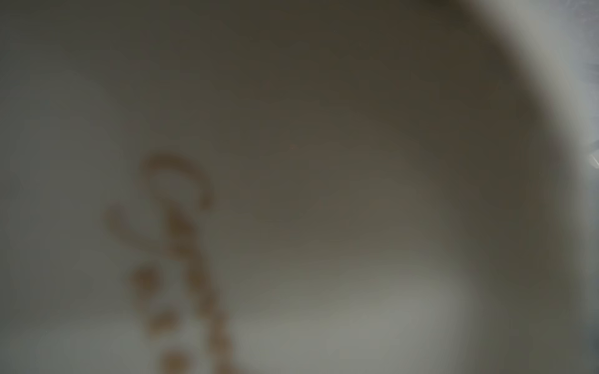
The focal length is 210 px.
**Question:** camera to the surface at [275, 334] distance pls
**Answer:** 0.048 m from the camera.

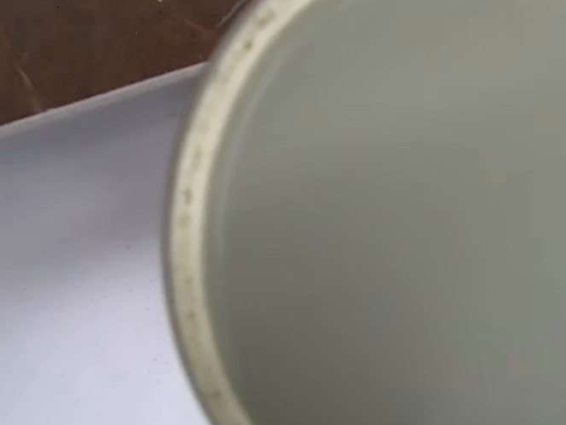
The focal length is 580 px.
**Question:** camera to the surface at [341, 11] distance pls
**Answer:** 0.066 m from the camera.

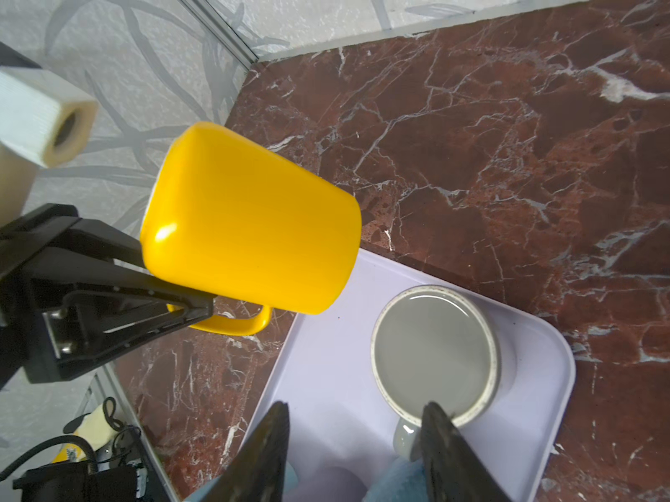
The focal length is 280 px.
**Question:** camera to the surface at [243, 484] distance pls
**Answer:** 0.062 m from the camera.

